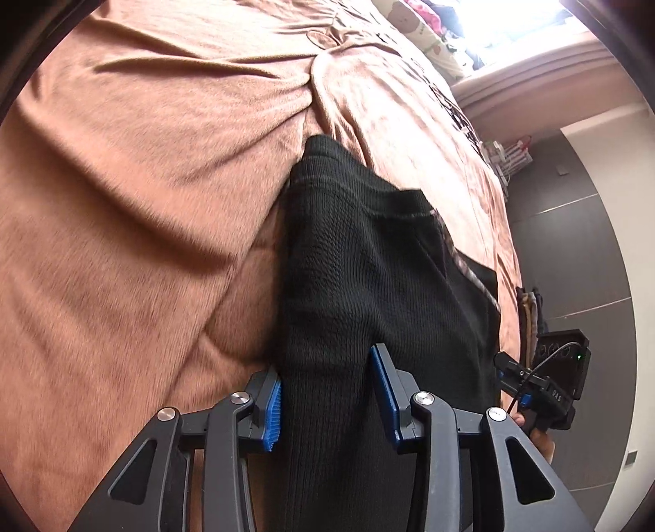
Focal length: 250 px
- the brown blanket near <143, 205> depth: 7 centimetres
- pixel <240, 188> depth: 10 centimetres
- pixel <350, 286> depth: 11 centimetres
